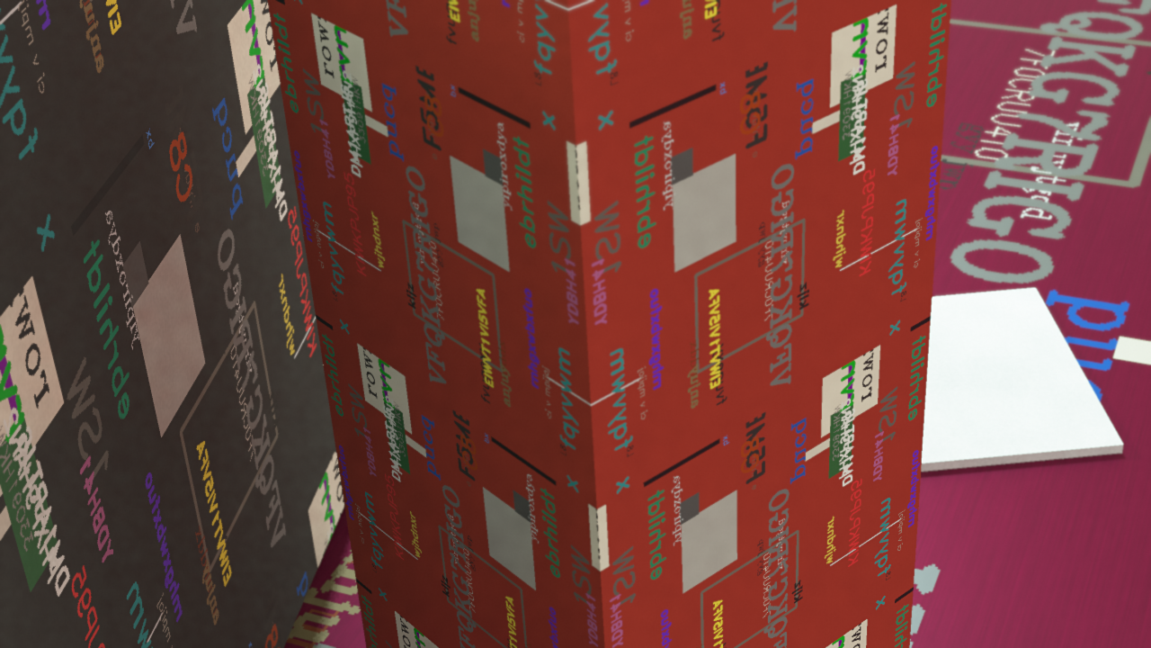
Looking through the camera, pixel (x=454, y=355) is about 10in away.
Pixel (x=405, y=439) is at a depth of 11in.
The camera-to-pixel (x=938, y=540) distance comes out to 16in.
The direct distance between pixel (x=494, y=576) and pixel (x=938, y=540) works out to 6in.
